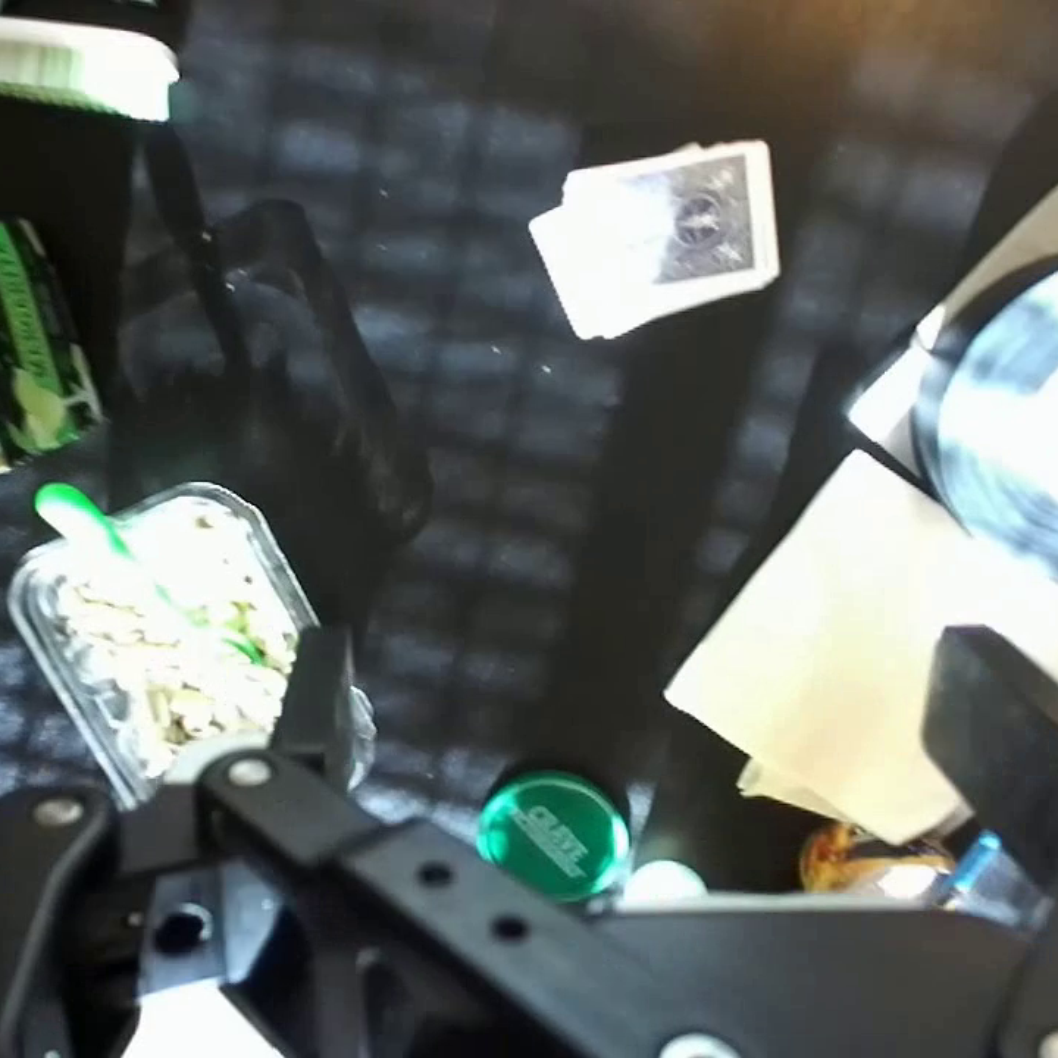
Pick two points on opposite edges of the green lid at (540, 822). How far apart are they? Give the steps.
Actual span: about 8.8 cm
Opposite edges: (494, 795), (622, 871)
Span in the image = sqrt((622 - 494)^2 + (871 - 795)^2) = 149 px
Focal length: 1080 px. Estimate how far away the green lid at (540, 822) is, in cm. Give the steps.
Depth = focal length * actual span / span in the image = 1080 * 8.8 / 149 = 63.8 cm
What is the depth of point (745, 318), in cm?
54.3
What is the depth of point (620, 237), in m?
0.538
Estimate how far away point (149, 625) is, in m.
0.589
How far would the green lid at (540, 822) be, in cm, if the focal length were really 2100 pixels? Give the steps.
Depth = focal length * actual span / span in the image = 2100 * 8.8 / 149 = 124.0 cm
